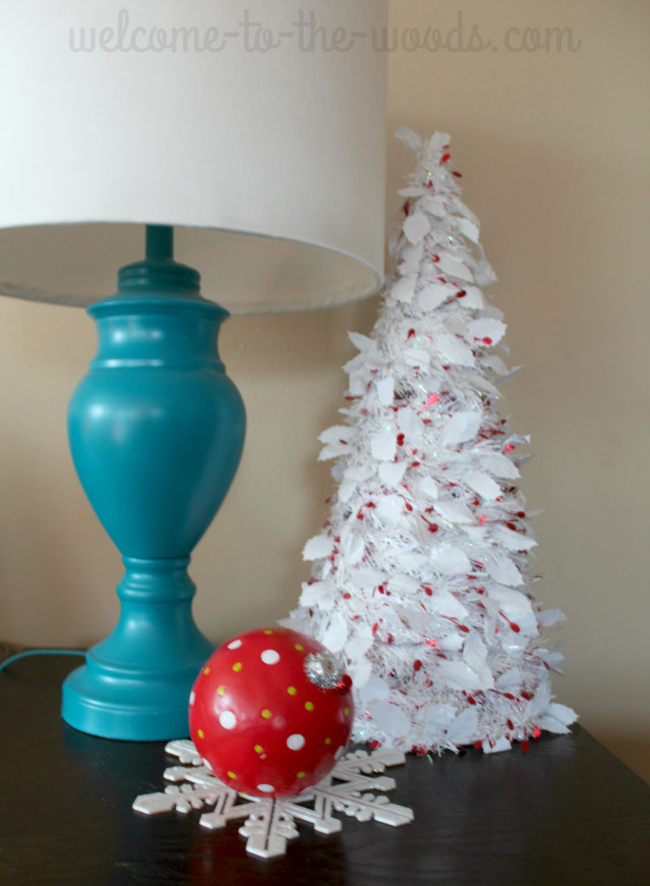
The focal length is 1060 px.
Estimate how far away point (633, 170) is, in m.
0.96
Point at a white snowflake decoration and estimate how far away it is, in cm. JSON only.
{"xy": [285, 811], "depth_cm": 63.1}
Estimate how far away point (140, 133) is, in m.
0.64
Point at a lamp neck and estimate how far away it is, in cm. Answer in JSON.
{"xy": [158, 269], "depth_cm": 77.0}
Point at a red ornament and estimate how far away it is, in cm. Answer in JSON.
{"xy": [271, 712], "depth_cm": 61.2}
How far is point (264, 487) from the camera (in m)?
0.96
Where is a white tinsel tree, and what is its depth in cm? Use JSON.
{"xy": [431, 505], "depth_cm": 74.5}
